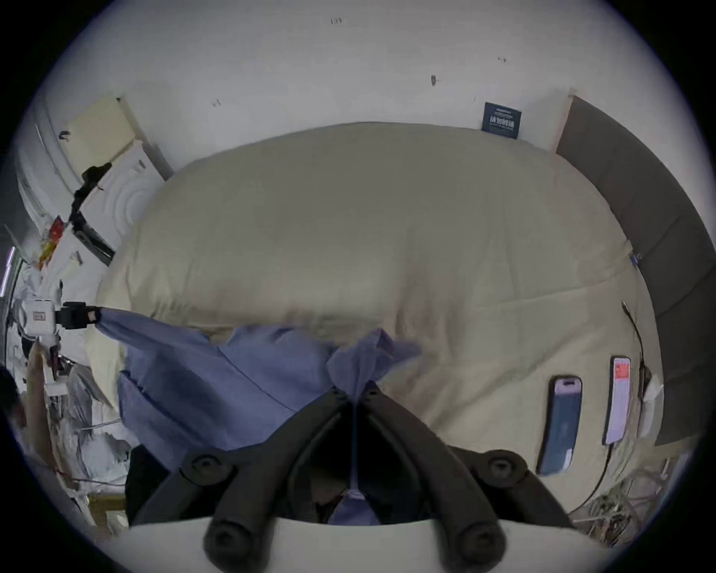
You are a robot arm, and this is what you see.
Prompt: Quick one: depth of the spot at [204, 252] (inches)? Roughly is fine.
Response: Around 16 in

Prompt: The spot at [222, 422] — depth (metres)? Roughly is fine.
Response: Around 0.21 m

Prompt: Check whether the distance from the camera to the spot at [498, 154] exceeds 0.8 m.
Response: Nope

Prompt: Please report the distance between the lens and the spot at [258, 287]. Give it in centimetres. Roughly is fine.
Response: Around 33 cm

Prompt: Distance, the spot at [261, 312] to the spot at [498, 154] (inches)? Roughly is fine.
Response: Around 30 in

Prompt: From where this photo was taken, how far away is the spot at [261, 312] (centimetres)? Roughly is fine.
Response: Around 31 cm

